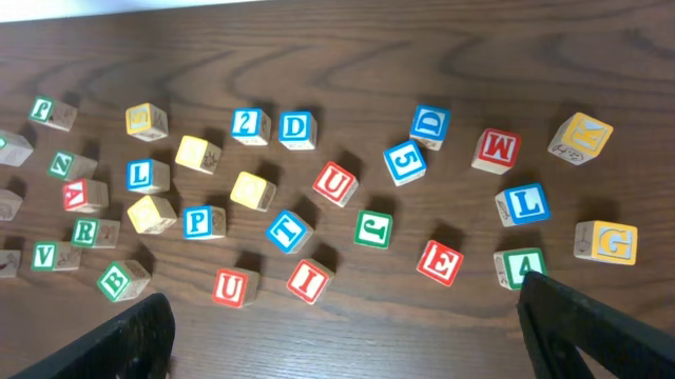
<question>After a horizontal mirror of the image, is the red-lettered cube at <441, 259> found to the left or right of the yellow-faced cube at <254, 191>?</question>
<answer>left</answer>
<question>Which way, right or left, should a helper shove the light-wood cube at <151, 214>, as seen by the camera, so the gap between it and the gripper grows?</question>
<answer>left</answer>
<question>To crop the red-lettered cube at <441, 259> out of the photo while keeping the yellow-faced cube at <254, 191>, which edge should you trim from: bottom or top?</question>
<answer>bottom</answer>
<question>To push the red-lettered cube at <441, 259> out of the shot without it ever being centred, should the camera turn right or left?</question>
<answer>left</answer>
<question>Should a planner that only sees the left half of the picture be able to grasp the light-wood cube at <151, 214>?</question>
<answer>yes</answer>
